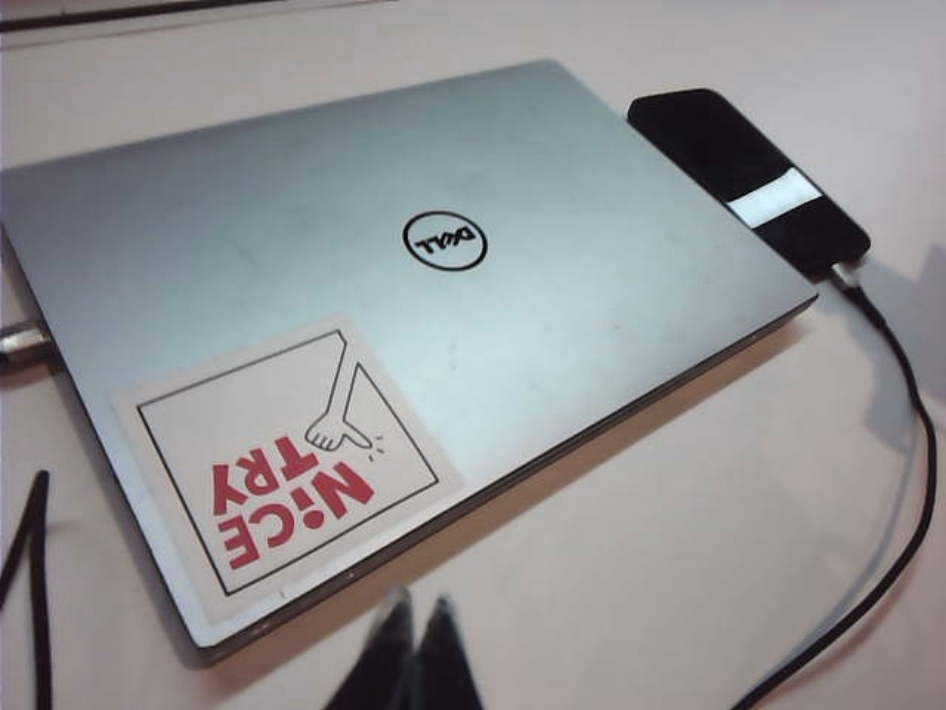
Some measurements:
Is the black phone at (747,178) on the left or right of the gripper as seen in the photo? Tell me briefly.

Right, that's it.

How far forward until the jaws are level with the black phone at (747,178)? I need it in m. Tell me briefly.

Around 0.35 meters to go.

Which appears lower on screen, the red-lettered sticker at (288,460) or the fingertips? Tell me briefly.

In the photo, the fingertips appear lower than the red-lettered sticker at (288,460).

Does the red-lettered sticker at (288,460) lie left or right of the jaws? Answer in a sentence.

For the red-lettered sticker at (288,460), it's left.

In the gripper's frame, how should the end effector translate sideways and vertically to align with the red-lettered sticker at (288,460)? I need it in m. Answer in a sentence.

It's 0.06 meters to the left and 0.06 meters down.

